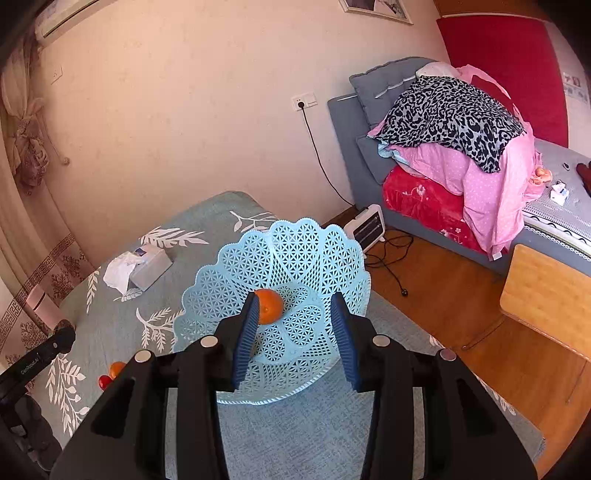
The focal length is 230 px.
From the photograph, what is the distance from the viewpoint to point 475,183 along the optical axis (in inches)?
28.67

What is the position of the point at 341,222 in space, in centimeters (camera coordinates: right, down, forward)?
(35.9, -15.0, 163.5)

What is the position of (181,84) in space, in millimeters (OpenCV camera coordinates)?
(-570, -810, 848)

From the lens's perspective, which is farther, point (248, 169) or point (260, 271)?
point (248, 169)

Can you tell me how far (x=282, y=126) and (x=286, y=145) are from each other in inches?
4.78

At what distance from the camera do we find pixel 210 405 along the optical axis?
4.9 cm

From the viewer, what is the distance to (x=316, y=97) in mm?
1233

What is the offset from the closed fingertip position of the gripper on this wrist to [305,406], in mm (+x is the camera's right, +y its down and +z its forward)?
(10, 105, 30)

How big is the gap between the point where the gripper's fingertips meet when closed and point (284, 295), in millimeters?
140

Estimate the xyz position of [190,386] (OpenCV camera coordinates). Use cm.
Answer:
(-3.1, 4.4, 5.4)

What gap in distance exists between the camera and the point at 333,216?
1633mm

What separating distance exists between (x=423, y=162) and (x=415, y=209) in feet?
0.91

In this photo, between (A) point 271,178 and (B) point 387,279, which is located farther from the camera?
(A) point 271,178

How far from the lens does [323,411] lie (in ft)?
0.49

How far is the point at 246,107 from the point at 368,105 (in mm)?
751

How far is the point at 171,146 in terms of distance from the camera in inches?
37.74

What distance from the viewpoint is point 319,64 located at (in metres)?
1.15

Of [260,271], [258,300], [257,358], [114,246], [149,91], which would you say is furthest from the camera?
[114,246]

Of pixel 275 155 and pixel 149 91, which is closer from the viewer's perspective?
pixel 149 91

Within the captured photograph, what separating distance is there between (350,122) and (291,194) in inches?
24.39

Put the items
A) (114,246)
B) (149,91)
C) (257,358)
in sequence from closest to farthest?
(257,358) → (149,91) → (114,246)

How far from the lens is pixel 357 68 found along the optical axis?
1.27 m

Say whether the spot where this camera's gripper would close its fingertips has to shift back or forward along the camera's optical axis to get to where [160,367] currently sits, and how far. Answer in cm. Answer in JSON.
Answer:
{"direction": "back", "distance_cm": 6.4}

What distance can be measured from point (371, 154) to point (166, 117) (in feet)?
3.89

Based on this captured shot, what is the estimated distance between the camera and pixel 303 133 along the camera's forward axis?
129.1 centimetres

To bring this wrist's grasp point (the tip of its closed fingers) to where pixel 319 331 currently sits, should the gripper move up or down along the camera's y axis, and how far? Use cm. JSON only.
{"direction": "down", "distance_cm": 5.4}

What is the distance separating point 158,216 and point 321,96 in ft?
4.00
